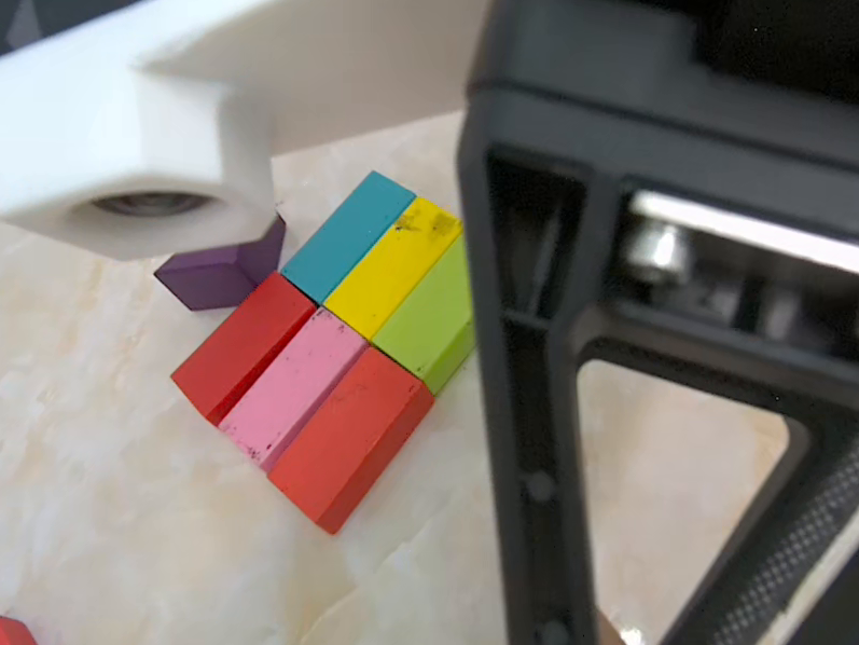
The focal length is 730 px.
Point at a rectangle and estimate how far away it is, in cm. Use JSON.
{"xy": [319, 355], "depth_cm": 28.4}
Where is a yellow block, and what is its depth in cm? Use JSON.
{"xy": [419, 238], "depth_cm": 29.7}
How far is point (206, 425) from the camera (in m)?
0.303
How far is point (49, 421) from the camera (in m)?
0.329
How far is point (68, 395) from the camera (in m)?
0.333
